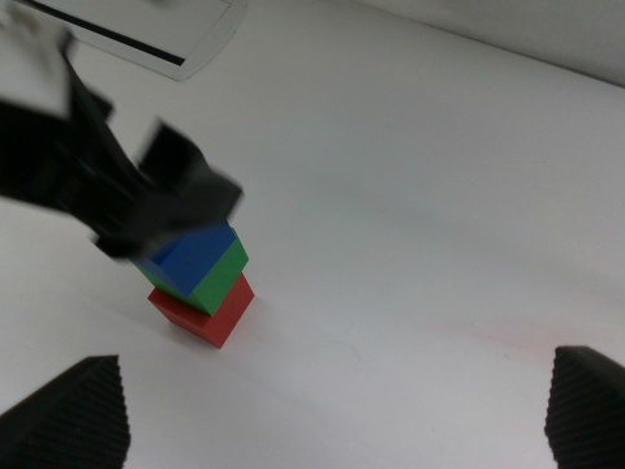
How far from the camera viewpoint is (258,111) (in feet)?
1.855

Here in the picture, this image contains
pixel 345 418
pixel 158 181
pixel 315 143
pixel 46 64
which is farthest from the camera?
pixel 315 143

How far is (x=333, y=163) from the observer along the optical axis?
532mm

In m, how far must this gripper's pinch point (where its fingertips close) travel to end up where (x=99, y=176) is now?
0.168

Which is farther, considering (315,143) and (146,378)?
(315,143)

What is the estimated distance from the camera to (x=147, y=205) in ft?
0.849

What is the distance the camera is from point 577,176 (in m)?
0.505

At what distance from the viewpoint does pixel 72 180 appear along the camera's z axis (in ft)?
0.798

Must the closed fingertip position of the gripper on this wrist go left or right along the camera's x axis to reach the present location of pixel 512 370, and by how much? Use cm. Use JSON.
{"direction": "right", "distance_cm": 13.9}

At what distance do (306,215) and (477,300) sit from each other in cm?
15.8

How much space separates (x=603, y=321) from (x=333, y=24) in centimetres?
38.4

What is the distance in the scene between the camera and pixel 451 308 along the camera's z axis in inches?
18.06

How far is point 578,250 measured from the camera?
18.62 inches

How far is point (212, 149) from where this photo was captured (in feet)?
1.798

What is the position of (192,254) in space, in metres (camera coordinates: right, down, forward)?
(-0.077, 0.013, 0.378)

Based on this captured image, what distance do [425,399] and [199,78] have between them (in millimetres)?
373

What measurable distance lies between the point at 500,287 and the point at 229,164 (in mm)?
259

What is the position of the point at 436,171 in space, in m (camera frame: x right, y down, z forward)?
(0.110, -0.056, 0.519)

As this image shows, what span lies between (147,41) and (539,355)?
0.482 metres

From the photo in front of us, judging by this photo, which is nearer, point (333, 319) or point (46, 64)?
point (46, 64)

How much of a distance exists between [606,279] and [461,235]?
11.4cm

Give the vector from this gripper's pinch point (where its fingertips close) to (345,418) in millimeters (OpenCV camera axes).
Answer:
(17, 101, 307)

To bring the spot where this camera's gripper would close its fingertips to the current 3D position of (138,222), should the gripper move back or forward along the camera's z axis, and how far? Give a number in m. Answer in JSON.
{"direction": "forward", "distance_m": 0.141}

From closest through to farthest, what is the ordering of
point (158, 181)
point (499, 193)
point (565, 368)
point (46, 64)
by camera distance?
point (565, 368) < point (46, 64) < point (158, 181) < point (499, 193)

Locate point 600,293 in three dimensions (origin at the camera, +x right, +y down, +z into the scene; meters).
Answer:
(0.222, 0.046, 0.455)

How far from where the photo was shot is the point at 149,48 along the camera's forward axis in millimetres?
611

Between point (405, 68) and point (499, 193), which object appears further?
point (405, 68)
